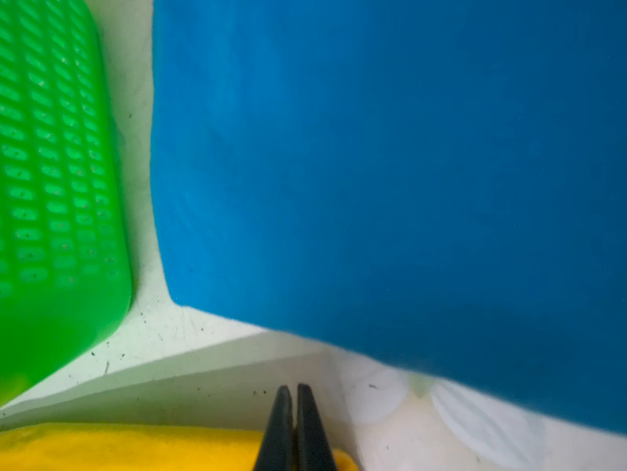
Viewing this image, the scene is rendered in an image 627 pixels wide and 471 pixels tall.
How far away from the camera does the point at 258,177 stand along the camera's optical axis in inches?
3.07

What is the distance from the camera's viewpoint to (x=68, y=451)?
0.450 feet

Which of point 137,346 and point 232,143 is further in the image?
point 137,346

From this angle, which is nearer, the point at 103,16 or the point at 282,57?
the point at 282,57

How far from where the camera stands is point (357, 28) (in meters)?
0.073

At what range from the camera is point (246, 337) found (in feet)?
0.426

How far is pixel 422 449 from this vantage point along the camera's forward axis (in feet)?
0.358

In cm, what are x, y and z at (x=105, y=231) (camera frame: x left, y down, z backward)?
(10.8, -0.2, -12.8)

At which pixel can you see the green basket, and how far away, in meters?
[19, 163], 0.094 meters

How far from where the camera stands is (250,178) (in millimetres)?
79

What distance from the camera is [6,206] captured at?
0.087m

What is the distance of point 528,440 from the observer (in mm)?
100

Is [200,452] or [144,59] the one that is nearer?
[200,452]

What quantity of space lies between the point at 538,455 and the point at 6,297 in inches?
7.79

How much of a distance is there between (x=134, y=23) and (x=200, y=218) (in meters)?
0.137

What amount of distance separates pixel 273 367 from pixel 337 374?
0.032 meters

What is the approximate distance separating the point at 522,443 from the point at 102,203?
0.209m

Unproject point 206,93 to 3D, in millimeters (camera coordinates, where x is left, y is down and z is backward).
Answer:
(35, -42, -84)
